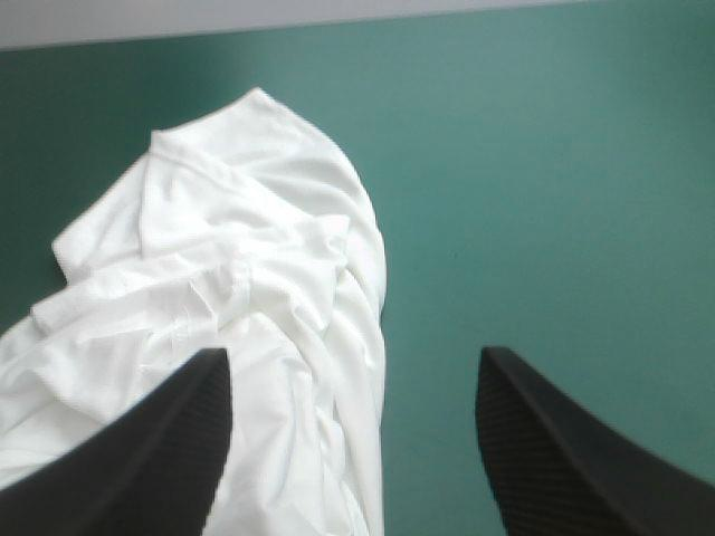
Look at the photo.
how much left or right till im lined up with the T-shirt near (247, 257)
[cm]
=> left by 7.2
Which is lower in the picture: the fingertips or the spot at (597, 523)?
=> The spot at (597, 523).
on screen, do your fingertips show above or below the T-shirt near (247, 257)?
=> Below.
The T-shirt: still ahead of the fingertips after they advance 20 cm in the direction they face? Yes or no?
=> Yes.
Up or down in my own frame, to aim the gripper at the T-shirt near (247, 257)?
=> down
